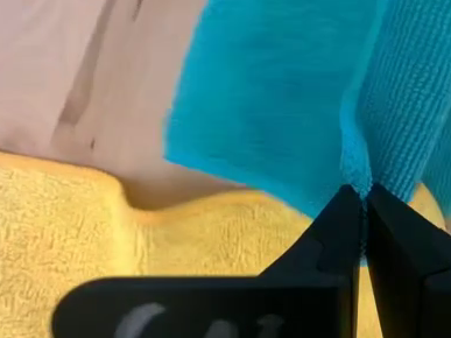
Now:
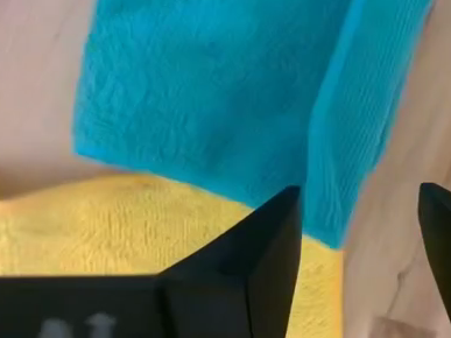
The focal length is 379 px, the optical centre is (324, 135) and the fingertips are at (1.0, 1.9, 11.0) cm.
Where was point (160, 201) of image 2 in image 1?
[272, 217]
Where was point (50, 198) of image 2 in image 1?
[186, 210]
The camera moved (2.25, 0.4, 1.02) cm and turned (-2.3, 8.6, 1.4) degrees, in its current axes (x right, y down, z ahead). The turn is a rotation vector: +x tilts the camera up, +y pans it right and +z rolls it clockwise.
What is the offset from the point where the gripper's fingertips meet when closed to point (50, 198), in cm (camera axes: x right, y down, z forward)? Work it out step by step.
Match in image 1: (186, 210)
Lens distortion: small
With the camera's turn undone = (186, 210) rotated by (2.3, -8.6, -1.4) degrees = (121, 203)
Disparity in x = 121 - 50 = 71 px
Pixels from centre = 121 - 324 = -203 px
Depth = (focal length * move right - pixels from centre * move ahead) / disparity = (379 * 2.25 - (-203) * 1.02) / 71 = (852.75 - (-207.06)) / 71 = 1059.81 / 71 = 14.9 cm
Right of the camera = (x - centre x) * depth / focal length = (50 - 324) * 14.9 / 379 = -10.8 cm
Down from the camera = (y - centre y) * depth / focal length = (198 - 135) * 14.9 / 379 = 2.5 cm
From the fingertips = (right, down, depth) - fingertips = (-10.8, 2.5, 14.9) - (1.0, 1.9, 11.0) = (-11.8, 0.6, 3.9) cm
Is that point where the fingertips would close? no
